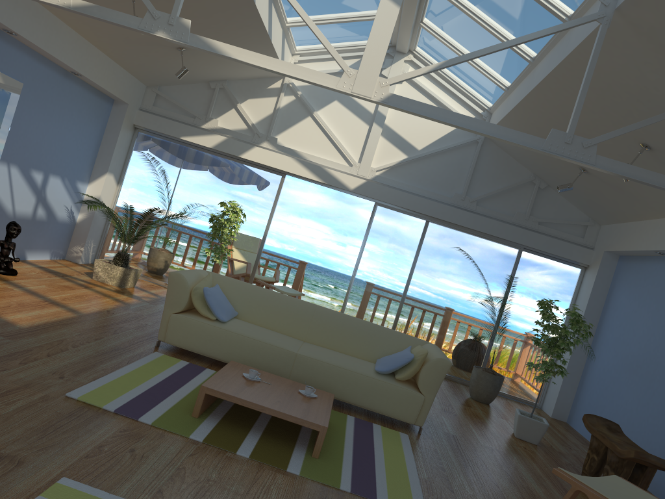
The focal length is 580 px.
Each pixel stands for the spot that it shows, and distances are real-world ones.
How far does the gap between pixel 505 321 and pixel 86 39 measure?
226 inches

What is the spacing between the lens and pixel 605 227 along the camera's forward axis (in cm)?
743

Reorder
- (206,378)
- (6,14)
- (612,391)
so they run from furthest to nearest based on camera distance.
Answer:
(612,391), (6,14), (206,378)

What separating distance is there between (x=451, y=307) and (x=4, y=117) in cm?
561

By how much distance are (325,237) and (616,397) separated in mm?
8990

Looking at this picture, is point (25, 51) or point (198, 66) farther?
point (198, 66)

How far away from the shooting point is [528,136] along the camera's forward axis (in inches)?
148

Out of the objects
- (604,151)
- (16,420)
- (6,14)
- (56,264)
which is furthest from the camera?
(56,264)

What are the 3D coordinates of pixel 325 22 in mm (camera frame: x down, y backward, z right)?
(-2684, -6810, -88)

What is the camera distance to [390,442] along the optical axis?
4163 mm

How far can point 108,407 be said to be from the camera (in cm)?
321

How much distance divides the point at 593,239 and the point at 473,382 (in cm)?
258

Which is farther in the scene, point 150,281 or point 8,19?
point 150,281

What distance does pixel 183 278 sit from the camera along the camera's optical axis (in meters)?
4.75

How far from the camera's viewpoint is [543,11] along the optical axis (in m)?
4.89

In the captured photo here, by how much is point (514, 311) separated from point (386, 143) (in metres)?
2.84

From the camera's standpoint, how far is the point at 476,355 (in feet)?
25.2

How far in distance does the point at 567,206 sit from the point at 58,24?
20.9 feet

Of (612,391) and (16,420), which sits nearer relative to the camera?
(16,420)

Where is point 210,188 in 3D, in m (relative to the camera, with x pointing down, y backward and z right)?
(-0.84, -7.94, -1.68)

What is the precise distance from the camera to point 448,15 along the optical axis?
6175mm

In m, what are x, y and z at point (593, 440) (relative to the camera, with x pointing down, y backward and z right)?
(1.62, -4.88, 2.22)

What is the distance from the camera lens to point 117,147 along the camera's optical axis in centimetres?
765
